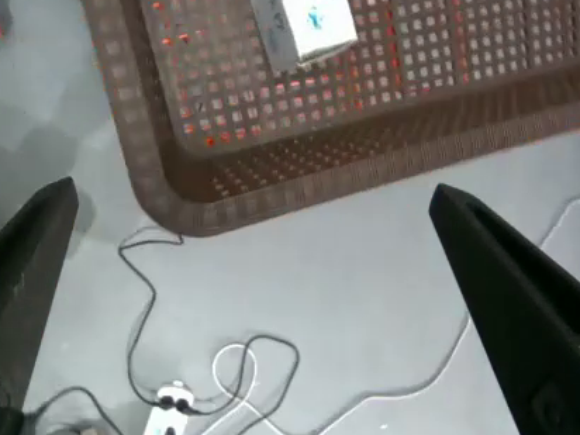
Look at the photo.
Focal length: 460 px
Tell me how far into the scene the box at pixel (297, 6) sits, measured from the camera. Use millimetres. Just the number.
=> 249
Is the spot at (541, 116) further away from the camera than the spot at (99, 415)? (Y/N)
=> N
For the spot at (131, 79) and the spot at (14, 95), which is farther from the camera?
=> spot at (14, 95)
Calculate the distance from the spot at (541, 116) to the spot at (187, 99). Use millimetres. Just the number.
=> 213
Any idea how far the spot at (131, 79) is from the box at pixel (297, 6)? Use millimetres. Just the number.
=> 100
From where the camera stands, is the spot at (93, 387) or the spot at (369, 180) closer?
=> spot at (369, 180)
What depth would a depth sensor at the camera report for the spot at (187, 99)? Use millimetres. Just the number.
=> 288
